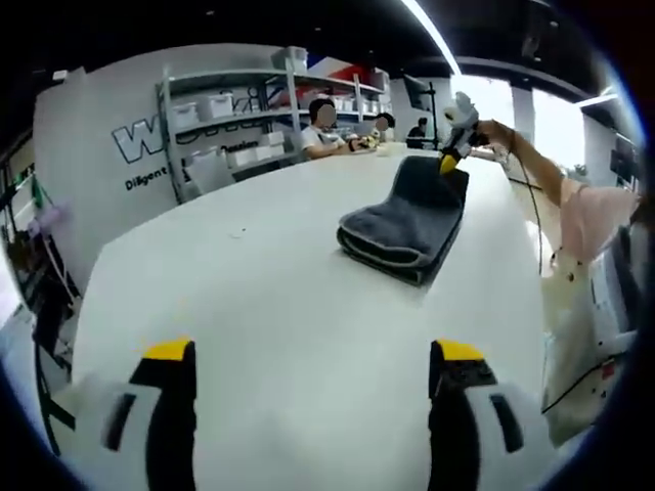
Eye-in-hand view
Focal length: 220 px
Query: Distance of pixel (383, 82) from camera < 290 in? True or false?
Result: true
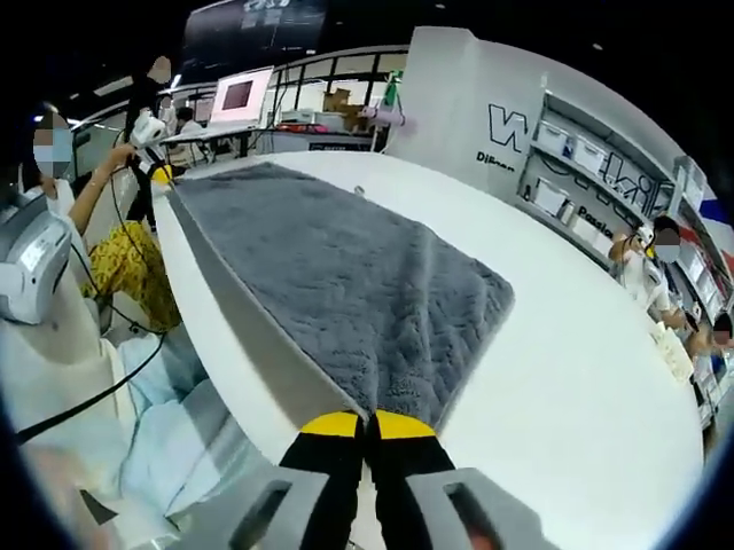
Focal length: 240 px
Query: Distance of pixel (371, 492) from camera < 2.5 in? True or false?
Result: false
